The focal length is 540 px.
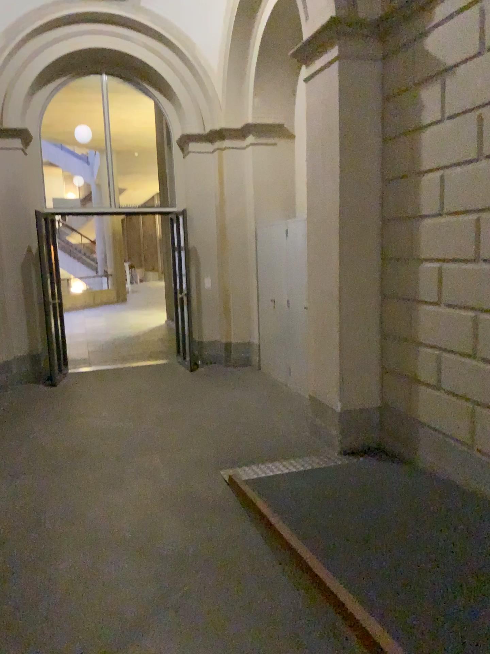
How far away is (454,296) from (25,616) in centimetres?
283

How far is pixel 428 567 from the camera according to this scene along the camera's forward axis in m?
2.40

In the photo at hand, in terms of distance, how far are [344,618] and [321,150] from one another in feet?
10.0

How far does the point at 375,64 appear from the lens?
153 inches

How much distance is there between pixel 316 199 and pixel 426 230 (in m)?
0.90

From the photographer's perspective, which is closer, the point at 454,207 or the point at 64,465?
the point at 454,207

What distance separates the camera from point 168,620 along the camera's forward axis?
7.75ft

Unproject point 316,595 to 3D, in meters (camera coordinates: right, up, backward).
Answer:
(0.31, -1.19, -2.35)

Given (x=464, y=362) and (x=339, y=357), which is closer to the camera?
(x=464, y=362)

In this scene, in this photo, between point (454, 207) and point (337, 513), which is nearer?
point (337, 513)

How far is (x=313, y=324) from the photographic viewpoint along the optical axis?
4.27 m

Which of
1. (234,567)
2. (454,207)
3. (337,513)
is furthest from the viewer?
(454,207)

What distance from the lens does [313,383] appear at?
447cm

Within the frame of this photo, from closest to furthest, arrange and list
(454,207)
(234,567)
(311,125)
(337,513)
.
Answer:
(234,567) → (337,513) → (454,207) → (311,125)

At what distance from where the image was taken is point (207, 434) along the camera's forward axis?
4598mm

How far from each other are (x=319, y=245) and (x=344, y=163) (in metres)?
0.62

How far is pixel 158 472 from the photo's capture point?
3.87m

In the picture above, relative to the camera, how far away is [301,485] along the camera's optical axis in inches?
135

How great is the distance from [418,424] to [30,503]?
8.65 feet

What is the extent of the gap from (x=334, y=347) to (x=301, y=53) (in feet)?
7.38

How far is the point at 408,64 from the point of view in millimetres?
3561

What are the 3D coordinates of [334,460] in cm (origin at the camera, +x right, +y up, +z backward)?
(67, -104, -404)

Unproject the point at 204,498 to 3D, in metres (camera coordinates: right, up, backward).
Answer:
(-0.25, -1.14, -3.46)
